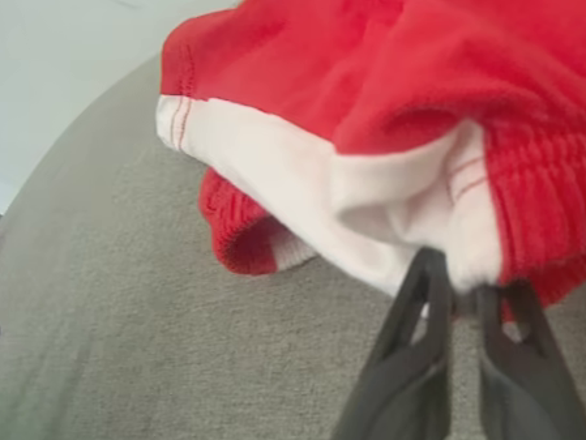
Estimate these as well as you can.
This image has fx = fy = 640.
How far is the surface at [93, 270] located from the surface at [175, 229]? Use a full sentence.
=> The distance from the surface at [93, 270] to the surface at [175, 229] is 7 cm.
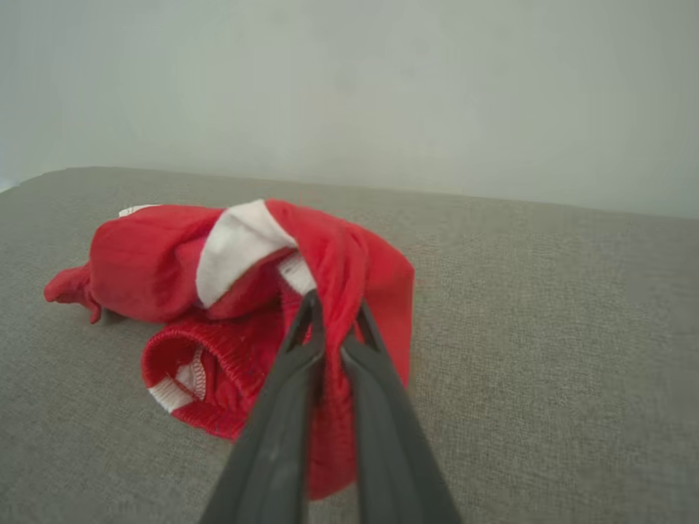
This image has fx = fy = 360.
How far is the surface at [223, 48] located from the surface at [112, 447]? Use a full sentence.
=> The distance from the surface at [223, 48] to the surface at [112, 447] is 51 cm.
